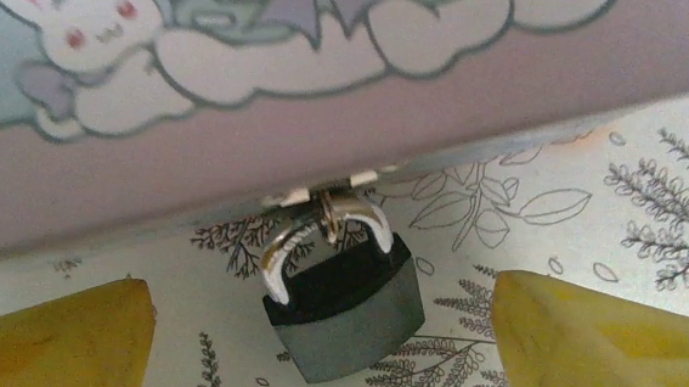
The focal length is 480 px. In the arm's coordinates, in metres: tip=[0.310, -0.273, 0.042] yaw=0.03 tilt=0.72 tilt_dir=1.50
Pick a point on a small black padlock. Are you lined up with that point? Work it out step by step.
Small black padlock: pixel (345, 310)
Spot straight below the gripper: (318, 295)
Offset right in the image ~ 0.005 m
Offset up in the image ~ -0.003 m
Image right, in the arm's axes = (cos(yaw), sin(yaw)) = (cos(0.03), sin(0.03)) = (1.000, 0.030)
Image up, in the arm's axes = (-sin(yaw), cos(yaw)) = (-0.030, 1.000)
Move = offset right * image right + offset up * image up = 0.005 * (1.000, 0.030) + (-0.003) * (-0.030, 1.000) = (0.005, -0.003) m
Goal = tip + move = (0.310, -0.273) + (0.005, -0.003) = (0.315, -0.276) m
Length of the move = sqrt(0.005**2 + (-0.003)**2) = 0.006 m
Lined up (within 0.02 m)? 0.006 < 0.02, so yes
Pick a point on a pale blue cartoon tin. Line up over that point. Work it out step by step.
Pale blue cartoon tin: pixel (284, 16)
Spot straight below the gripper: (318, 295)
Offset right in the image ~ -0.008 m
Offset up in the image ~ 0.036 m
Image right, in the arm's axes = (cos(yaw), sin(yaw)) = (cos(0.03), sin(0.03)) = (1.000, 0.030)
Image up, in the arm's axes = (-sin(yaw), cos(yaw)) = (-0.030, 1.000)
Move = offset right * image right + offset up * image up = -0.008 * (1.000, 0.030) + 0.036 * (-0.030, 1.000) = (-0.009, 0.036) m
Goal = tip + move = (0.310, -0.273) + (-0.009, 0.036) = (0.301, -0.237) m
Length of the move = sqrt((-0.009)**2 + 0.036**2) = 0.037 m
Lined up before the move (within 0.02 m)? 0.037 >= 0.02, so no
